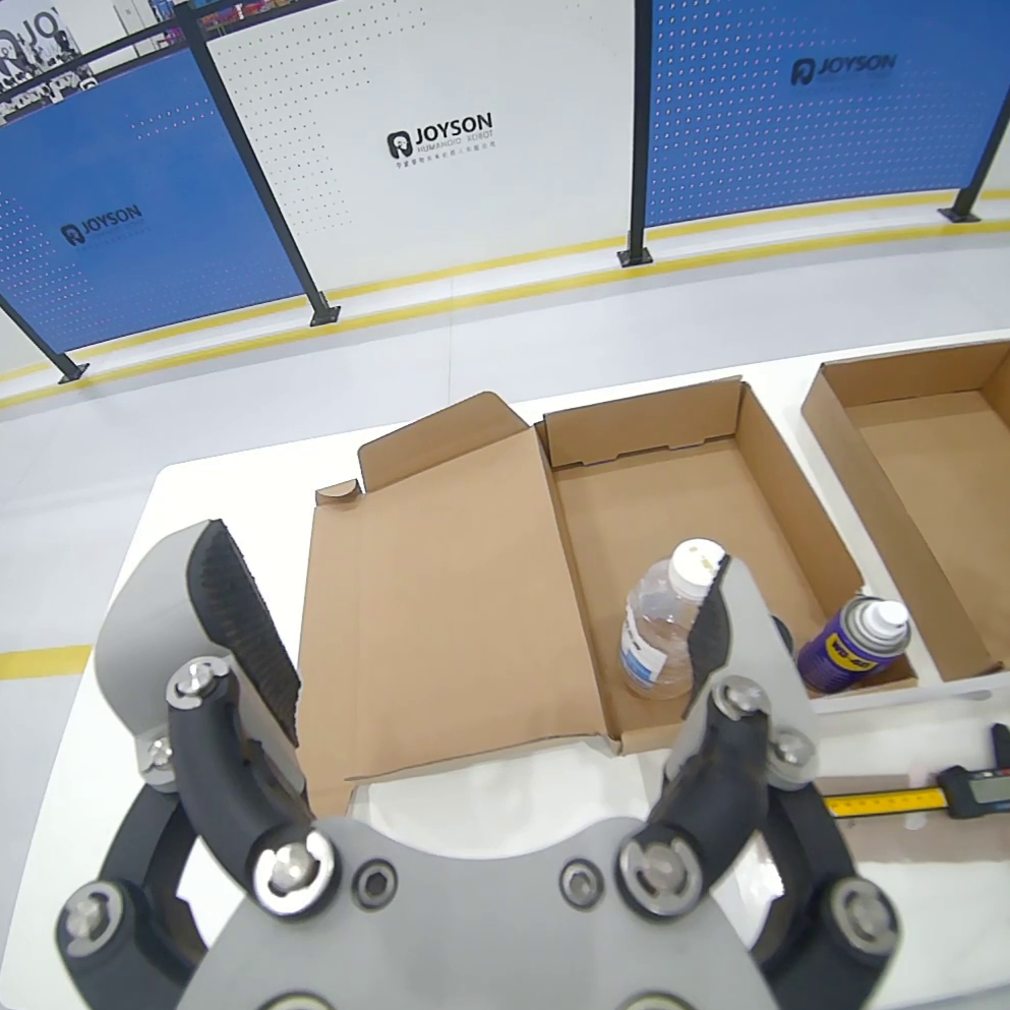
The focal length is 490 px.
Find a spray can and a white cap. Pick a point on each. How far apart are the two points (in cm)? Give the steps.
Spray can: at (867, 636), depth ~ 30.6 cm
White cap: at (695, 565), depth ~ 26.6 cm
Offset in the image plane ~ 14.0 cm
Depth offset = 30.6 - 26.6 = 4.0 cm
Distance = sqrt(offset in the image plane**2 + depth offset**2) = sqrt(14.0**2 + 4.0**2) = 14.6 cm
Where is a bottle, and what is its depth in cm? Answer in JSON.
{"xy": [663, 605], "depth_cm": 29.4}
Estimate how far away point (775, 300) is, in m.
1.892
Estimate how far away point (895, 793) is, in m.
0.331
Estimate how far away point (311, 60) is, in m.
1.566
